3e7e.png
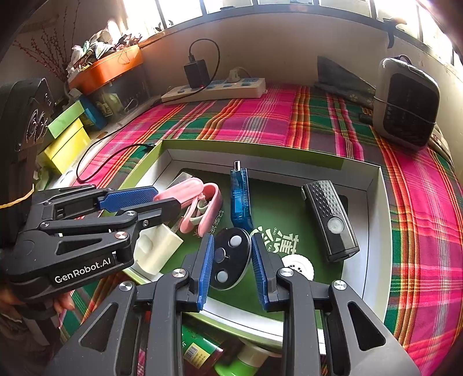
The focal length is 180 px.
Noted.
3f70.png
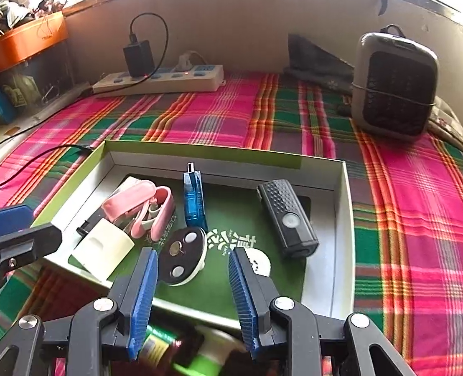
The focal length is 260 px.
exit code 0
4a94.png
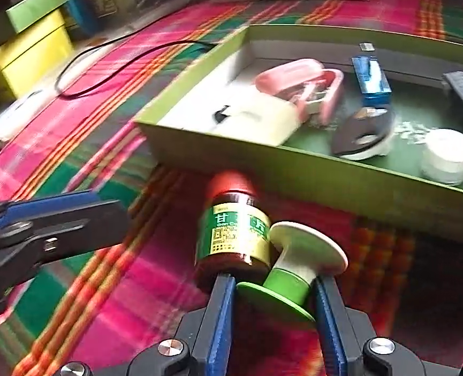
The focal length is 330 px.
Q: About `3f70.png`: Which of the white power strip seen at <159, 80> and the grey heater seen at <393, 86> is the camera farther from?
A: The white power strip is deeper.
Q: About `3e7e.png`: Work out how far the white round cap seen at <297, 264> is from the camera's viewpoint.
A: 10 cm.
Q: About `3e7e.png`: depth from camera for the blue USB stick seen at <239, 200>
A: 14 cm.
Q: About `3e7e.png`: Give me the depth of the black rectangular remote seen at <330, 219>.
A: It's roughly 11 cm from the lens.
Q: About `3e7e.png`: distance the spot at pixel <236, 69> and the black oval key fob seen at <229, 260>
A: About 40 cm apart.
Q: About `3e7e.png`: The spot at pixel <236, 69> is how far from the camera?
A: Looks like 33 cm.
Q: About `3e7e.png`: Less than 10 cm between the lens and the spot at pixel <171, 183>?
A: Nope
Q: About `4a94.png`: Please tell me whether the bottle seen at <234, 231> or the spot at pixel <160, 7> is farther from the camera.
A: The more distant is the spot at pixel <160, 7>.
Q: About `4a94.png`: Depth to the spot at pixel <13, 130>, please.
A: The camera is 36 cm from the spot at pixel <13, 130>.
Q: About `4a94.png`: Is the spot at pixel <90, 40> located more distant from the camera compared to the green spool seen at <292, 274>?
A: Yep
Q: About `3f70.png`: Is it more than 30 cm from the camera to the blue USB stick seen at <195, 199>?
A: Nope
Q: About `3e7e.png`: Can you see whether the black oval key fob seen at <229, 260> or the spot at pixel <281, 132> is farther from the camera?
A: My answer is the spot at pixel <281, 132>.
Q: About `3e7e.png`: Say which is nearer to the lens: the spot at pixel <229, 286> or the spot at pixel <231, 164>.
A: Going with the spot at pixel <229, 286>.
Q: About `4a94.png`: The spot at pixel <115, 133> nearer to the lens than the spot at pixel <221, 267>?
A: Nope
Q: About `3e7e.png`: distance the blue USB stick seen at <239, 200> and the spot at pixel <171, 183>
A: Roughly 10 cm in a straight line.
